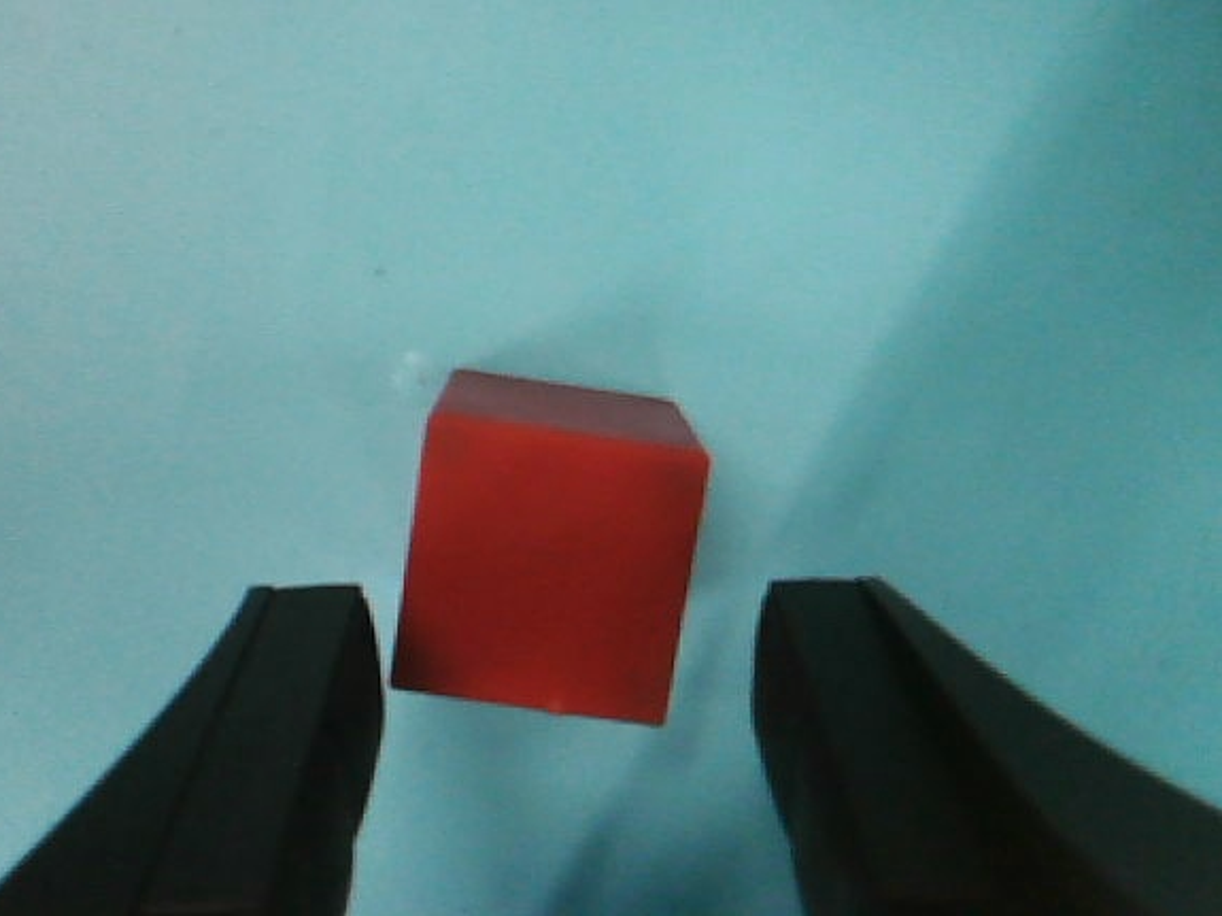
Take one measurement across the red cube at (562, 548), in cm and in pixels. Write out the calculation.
Real size ~ 3.5 cm
Edge pixels: (412, 526), (691, 568)
Size in the image = sqrt((691 - 412)**2 + (568 - 526)**2) = 282 px
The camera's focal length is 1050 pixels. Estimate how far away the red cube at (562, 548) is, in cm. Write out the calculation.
Depth = focal length * real size / size in the image = 1050 * 3.5 / 282 = 13.0 cm
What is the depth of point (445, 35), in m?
0.16
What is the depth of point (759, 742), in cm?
12.3
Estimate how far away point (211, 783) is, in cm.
8.2
